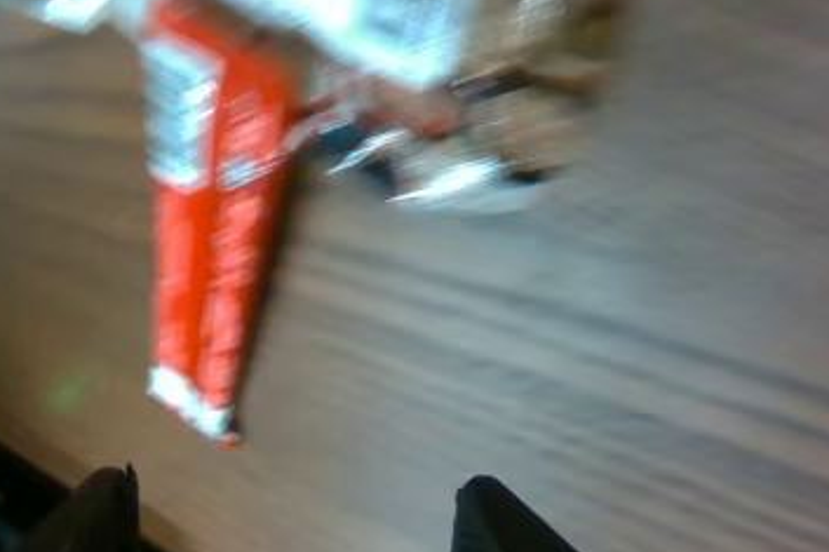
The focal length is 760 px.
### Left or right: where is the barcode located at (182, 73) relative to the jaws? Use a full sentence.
Relative to the gripper, the barcode located at (182, 73) is on the left.

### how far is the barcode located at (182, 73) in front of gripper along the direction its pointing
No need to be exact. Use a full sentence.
Moving straight along its axis, the tool tip reaches the level of the barcode located at (182, 73) after 78 mm.

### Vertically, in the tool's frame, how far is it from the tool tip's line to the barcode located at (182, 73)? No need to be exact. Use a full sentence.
Measured in the wrist cam image, the barcode located at (182, 73)'s vertical distance from the end effector's aim line is 37 mm up.

